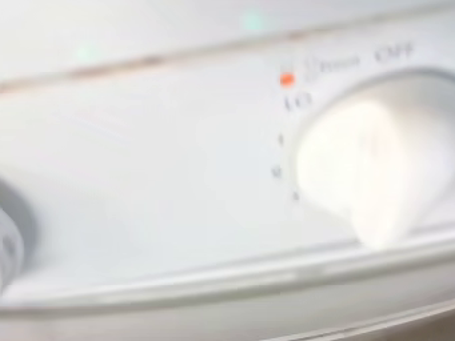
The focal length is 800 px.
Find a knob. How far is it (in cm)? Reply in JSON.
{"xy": [383, 153], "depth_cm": 20.0}
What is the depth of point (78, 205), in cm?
22.0
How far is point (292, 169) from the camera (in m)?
0.224
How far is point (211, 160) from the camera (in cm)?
21.5
